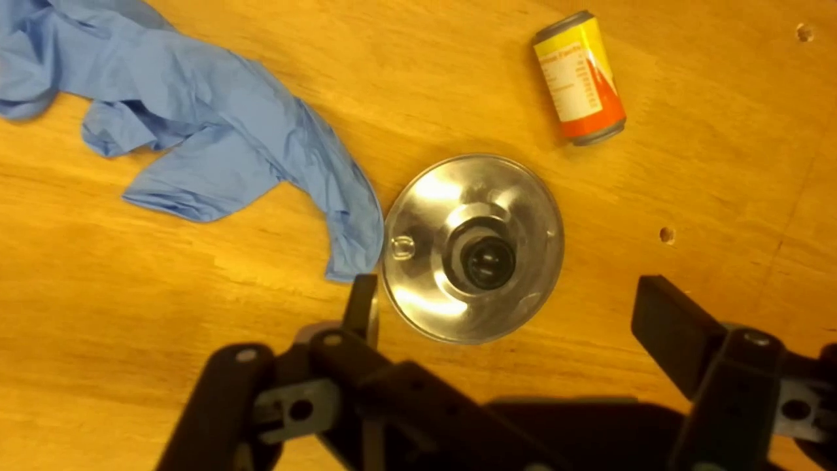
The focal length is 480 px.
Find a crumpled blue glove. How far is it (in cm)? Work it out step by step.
Position in the image: (242, 118)
Edges: (147, 208), (231, 52)
Apparent span = sqrt((231 - 147)^2 + (208 - 52)^2) = 177 px
Actual span: about 7.4 cm
Depth = focal length * actual span / apparent span = 480 * 7.4 / 177 = 20.1 cm
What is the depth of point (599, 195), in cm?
25.5
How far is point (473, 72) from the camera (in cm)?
22.7
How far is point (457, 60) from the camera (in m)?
0.22
